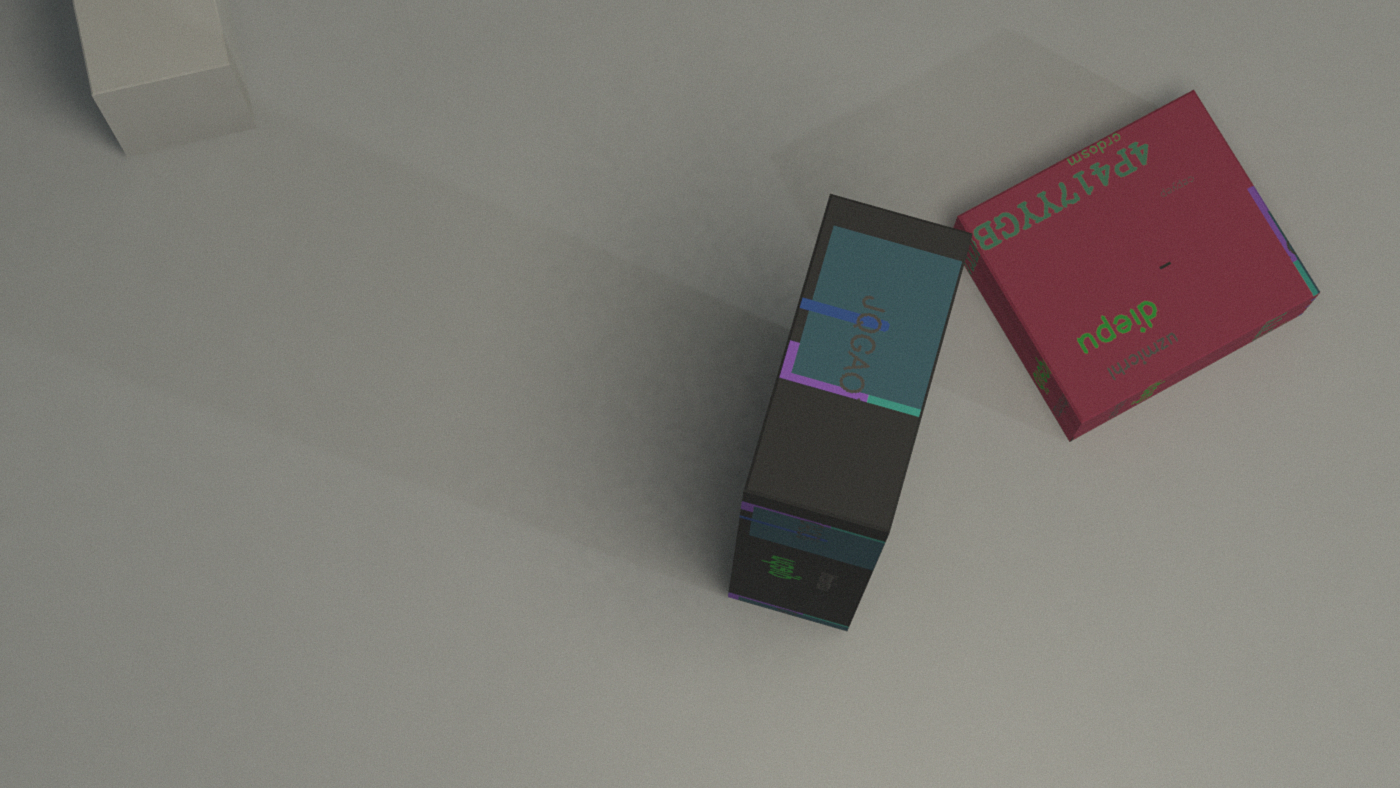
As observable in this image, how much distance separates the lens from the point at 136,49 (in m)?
0.88

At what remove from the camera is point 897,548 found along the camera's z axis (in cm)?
91.2

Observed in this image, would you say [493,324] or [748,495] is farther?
[493,324]

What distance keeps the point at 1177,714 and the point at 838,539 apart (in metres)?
0.19

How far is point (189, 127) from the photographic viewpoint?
0.93 meters

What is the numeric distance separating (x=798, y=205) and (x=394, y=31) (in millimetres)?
146

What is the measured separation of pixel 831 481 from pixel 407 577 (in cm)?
21.2

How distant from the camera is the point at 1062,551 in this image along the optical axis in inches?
35.93

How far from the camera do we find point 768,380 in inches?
36.38

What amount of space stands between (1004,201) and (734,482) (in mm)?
124

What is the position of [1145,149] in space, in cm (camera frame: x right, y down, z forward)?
(14.2, -7.8, 91.4)

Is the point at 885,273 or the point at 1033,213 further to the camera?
the point at 1033,213

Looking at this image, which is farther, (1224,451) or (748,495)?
(1224,451)

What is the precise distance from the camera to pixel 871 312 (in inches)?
29.60

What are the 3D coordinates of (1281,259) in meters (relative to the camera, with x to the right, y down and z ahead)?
(0.184, -0.043, 0.906)

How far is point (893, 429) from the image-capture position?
74.5 cm

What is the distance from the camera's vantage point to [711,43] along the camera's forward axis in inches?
37.41
